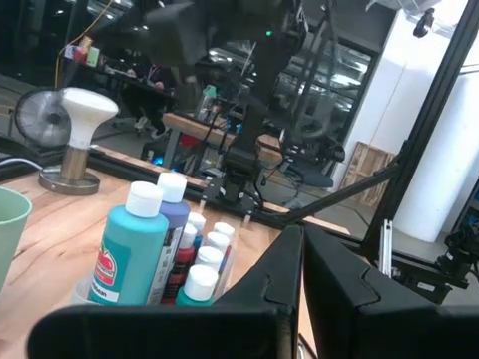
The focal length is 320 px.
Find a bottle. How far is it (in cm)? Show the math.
Location: (136, 228)
Edge pixels: (103, 238), (160, 252)
Apparent size = √((160 − 103)² + (252 − 238)²) = 59 px
True size ≈ 4.8 cm
Depth = focal length × true size / apparent size = 320 × 4.8 / 59 = 26.0 cm
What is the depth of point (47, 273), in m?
0.368
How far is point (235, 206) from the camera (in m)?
0.740
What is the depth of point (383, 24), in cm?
408.1
